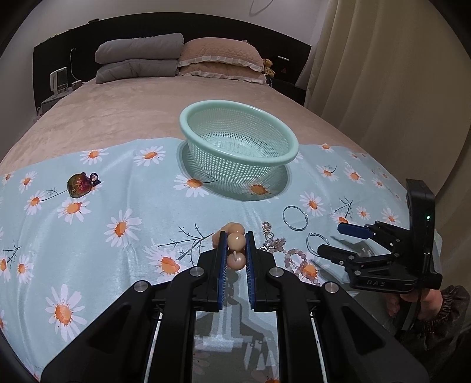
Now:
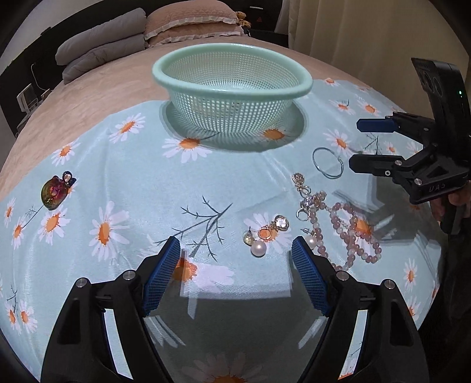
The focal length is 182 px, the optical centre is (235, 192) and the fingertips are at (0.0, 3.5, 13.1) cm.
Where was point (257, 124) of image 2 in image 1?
[246, 179]
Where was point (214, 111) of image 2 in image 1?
[217, 164]
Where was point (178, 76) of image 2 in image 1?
[198, 125]
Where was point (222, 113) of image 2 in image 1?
[222, 167]
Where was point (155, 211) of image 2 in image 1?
[161, 225]
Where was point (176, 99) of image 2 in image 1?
[191, 147]
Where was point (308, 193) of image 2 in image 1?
[271, 238]
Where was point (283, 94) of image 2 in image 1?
[270, 162]
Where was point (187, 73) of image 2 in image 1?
[205, 122]
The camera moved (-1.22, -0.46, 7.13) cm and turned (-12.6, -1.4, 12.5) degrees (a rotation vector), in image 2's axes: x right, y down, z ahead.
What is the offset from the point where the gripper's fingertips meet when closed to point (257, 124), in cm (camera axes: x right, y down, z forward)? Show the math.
Same point in image 1: (246, 179)
Lens distortion: too large to triangulate
Estimated depth: about 19.8 cm
Right of the camera: about 2.5 cm
Down from the camera: about -7.8 cm
From the fingertips = (right, down, depth) - fingertips = (2.5, -7.8, 19.8) - (0.0, 3.5, 13.1) = (2.5, -11.3, 6.7) cm
Would the fingertips close on that exact spot? no
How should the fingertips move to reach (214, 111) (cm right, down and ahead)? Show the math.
Same point in image 1: (217, 164)
Lens distortion: too large to triangulate
Estimated depth: about 16.9 cm
Right of the camera: about -2.0 cm
Down from the camera: about -8.1 cm
From the fingertips = (right, down, depth) - fingertips = (-2.0, -8.1, 16.9) - (0.0, 3.5, 13.1) = (-2.0, -11.6, 3.8) cm
Would the fingertips close on that exact spot? no
